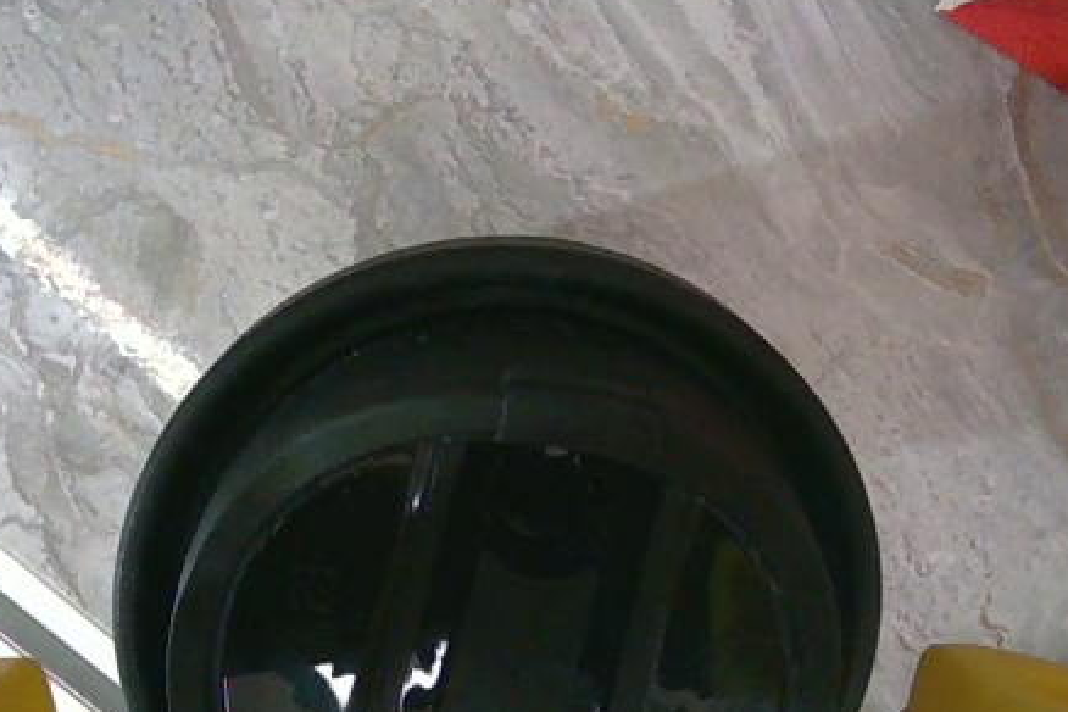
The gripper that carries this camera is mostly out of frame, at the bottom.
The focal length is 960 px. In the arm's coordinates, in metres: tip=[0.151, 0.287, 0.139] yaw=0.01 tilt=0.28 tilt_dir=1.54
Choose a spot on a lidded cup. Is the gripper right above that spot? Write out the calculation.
Lidded cup: at (496, 605)
Spot straight below the gripper: (484, 685)
Offset right in the image ~ 0.001 m
Offset up in the image ~ 0.009 m
Image right, in the arm's axes = (cos(yaw), sin(yaw)) = (cos(0.01), sin(0.01)) = (1.000, 0.010)
Image up, in the arm's axes = (-sin(yaw), cos(yaw)) = (-0.010, 1.000)
Move = offset right * image right + offset up * image up = 0.001 * (1.000, 0.010) + 0.009 * (-0.010, 1.000) = (0.001, 0.009) m
Target = tip + move = (0.151, 0.287) + (0.001, 0.009) = (0.152, 0.296) m
Length of the move = sqrt(0.001**2 + 0.009**2) = 0.009 m
Lined up (within 0.02 m)? 0.009 < 0.02, so yes
